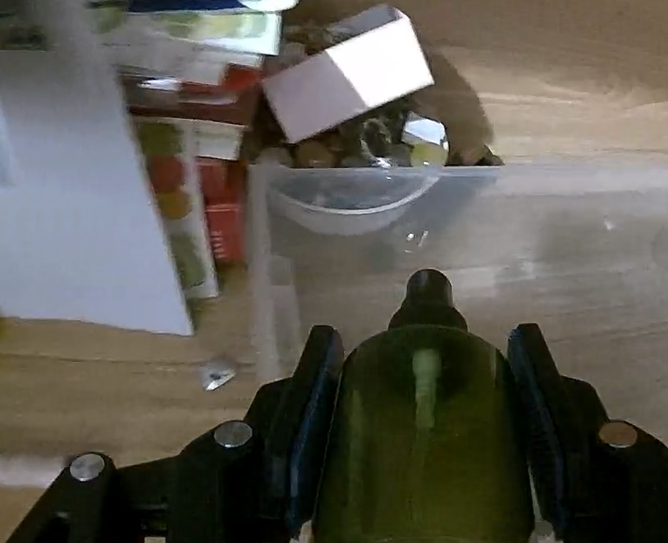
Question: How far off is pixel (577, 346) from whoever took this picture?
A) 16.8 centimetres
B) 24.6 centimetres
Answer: B

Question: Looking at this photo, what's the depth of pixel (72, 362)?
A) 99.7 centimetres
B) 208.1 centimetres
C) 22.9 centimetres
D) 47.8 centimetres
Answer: C

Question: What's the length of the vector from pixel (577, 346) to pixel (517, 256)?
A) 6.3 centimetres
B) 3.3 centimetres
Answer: A

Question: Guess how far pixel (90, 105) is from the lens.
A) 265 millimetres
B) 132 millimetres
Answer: B

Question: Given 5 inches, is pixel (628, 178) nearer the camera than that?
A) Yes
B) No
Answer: B

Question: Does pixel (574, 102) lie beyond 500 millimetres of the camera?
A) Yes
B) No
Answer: B

